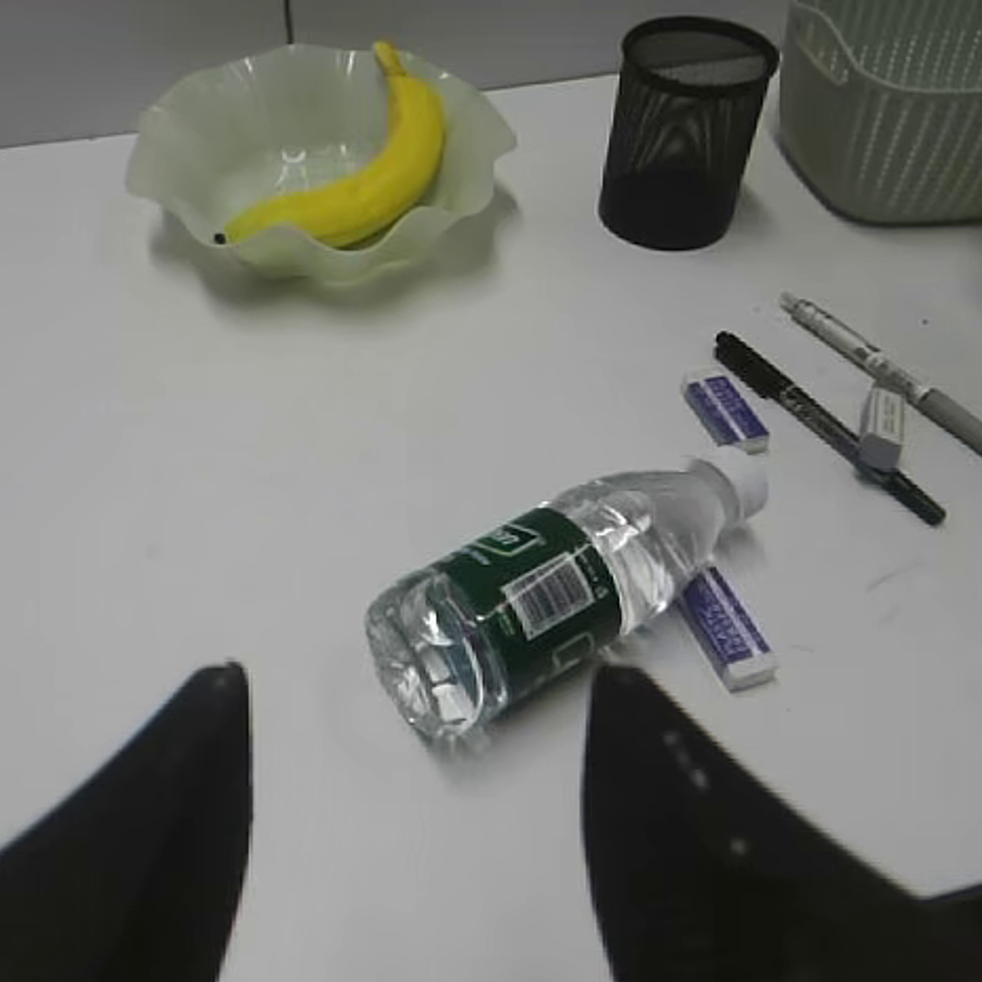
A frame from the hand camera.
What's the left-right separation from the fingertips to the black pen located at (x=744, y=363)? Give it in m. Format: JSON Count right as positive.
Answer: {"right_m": 0.17}
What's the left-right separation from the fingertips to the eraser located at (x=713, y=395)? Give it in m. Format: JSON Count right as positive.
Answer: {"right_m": 0.15}
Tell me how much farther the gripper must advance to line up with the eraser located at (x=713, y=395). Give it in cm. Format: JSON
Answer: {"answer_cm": 38}
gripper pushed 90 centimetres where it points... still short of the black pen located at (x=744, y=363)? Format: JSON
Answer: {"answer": false}
